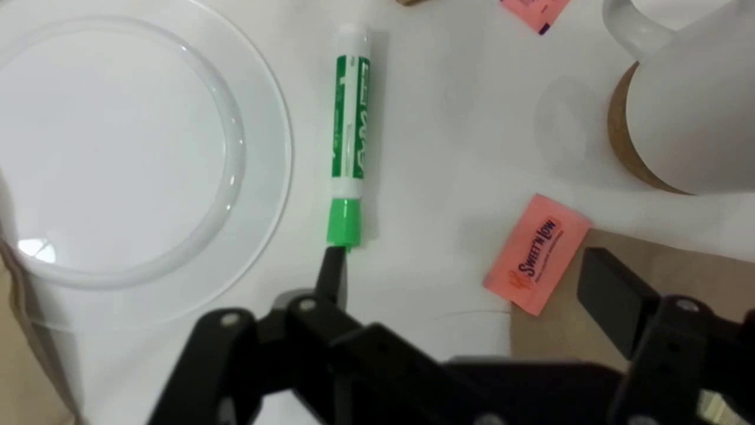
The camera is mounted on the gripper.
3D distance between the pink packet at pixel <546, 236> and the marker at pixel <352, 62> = 0.142 m
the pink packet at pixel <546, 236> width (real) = 0.036 m
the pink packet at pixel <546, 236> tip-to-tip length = 0.062 m
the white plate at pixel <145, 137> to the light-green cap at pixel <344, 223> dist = 0.110 m
